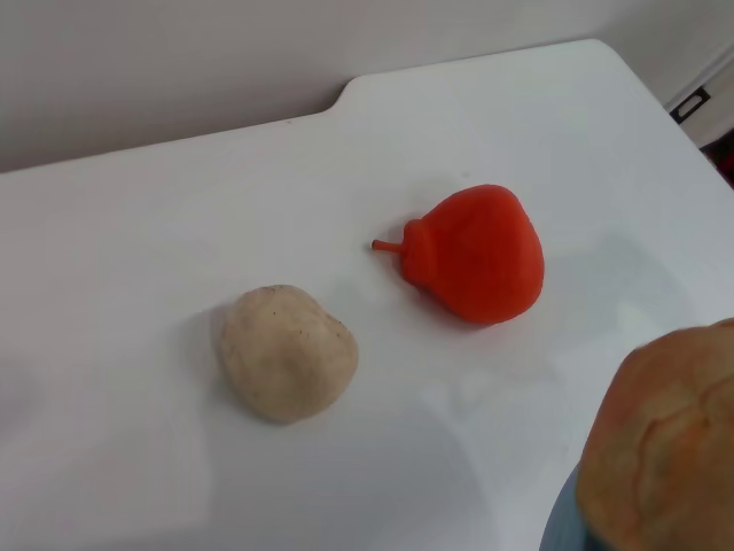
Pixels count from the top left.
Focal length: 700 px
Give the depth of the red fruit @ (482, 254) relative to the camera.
About 394 millimeters from the camera.
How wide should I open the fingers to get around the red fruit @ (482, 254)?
That'd be about 75 millimeters.
